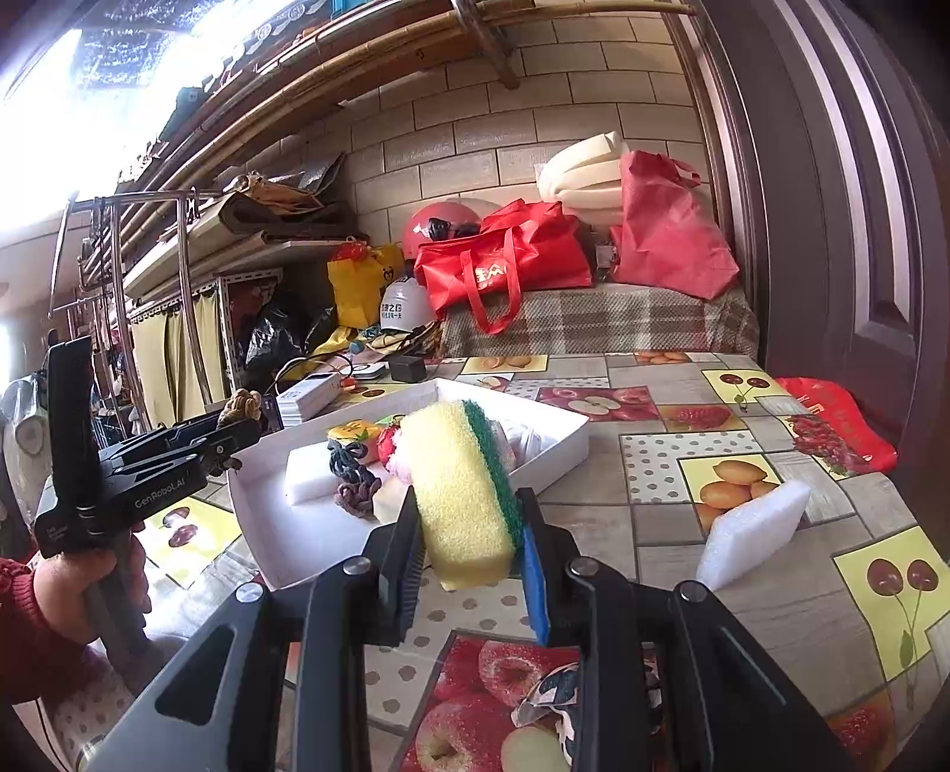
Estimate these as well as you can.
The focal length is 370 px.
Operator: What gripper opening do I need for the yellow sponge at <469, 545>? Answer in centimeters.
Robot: 2.7 cm
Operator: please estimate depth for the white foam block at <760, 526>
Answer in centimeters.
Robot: 15.2 cm
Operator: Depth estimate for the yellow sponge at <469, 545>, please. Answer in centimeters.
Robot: 9.5 cm
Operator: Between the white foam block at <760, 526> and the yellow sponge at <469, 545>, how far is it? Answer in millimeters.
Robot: 178 mm
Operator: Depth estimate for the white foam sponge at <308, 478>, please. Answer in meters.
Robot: 0.315 m
